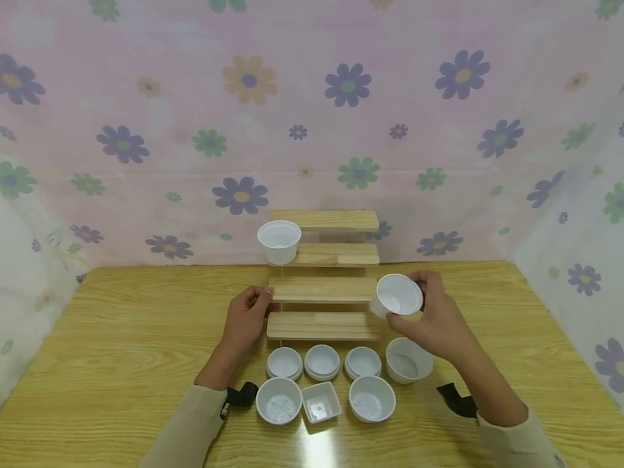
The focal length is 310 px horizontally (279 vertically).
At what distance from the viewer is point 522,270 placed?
720 millimetres

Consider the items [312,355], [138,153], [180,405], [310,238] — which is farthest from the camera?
[310,238]

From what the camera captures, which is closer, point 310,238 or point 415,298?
point 415,298

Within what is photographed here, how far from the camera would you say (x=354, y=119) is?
18.17 inches

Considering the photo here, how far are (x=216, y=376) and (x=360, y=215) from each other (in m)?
0.382

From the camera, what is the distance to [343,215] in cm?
59.1

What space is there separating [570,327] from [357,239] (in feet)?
1.425

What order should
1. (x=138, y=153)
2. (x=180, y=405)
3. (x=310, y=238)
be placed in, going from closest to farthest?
(x=180, y=405)
(x=138, y=153)
(x=310, y=238)

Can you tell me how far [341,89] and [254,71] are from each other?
0.118 m

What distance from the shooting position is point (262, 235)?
0.534m

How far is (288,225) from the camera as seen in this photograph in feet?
1.753

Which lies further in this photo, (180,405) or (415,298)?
(415,298)

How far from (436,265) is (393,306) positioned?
11.52 inches

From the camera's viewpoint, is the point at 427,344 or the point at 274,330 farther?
the point at 274,330

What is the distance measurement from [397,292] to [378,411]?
213 mm

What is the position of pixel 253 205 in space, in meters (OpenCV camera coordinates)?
(-0.111, -0.060, 0.581)

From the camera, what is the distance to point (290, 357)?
1.790 feet

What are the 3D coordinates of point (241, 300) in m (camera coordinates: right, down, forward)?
(-0.124, 0.129, 0.540)

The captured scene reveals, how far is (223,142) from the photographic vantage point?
1.560ft

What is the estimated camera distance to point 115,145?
0.468 m

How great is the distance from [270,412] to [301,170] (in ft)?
1.443

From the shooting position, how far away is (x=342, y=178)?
541 millimetres

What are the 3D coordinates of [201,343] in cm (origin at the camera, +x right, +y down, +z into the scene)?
(-21.0, 23.0, 58.2)
